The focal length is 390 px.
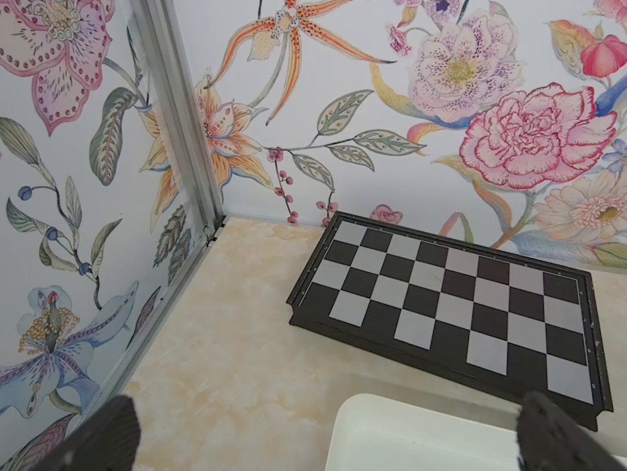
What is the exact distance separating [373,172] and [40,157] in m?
0.366

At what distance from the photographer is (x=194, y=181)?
57.7cm

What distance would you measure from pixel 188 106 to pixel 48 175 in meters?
0.196

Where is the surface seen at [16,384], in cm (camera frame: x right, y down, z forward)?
(-26.8, 12.4, 37.7)

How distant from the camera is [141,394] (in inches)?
16.46

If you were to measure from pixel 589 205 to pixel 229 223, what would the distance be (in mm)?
487

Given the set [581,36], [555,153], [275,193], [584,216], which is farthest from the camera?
[275,193]

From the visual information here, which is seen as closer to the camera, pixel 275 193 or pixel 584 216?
pixel 584 216

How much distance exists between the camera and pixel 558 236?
1.669 feet

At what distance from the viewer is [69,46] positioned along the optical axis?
1.179 ft

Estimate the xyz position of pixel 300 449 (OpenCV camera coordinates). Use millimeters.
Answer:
(-11, 180, 372)

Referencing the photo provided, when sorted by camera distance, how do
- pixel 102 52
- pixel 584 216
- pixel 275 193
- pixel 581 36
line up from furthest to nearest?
pixel 275 193
pixel 584 216
pixel 102 52
pixel 581 36

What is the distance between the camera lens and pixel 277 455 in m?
0.370

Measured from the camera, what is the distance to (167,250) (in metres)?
0.568

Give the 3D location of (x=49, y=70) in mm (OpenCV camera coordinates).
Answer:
(-235, -138, 346)

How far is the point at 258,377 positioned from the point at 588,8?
18.57 inches

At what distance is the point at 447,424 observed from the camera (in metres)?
0.352

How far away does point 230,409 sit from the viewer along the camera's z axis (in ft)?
1.318

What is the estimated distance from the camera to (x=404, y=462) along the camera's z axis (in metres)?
0.355

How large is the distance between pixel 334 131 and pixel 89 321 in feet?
1.149

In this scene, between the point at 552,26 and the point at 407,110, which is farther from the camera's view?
the point at 407,110

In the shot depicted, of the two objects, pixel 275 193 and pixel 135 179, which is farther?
pixel 275 193

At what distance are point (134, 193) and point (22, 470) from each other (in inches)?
10.78
